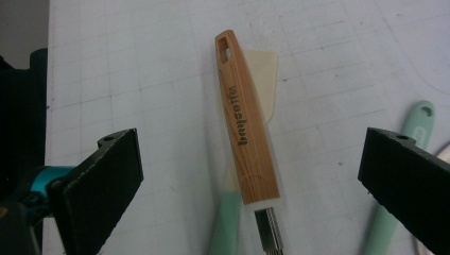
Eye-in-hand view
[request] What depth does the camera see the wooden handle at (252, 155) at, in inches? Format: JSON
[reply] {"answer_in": 5.0}
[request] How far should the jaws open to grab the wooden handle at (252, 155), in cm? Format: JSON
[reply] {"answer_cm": 2.2}
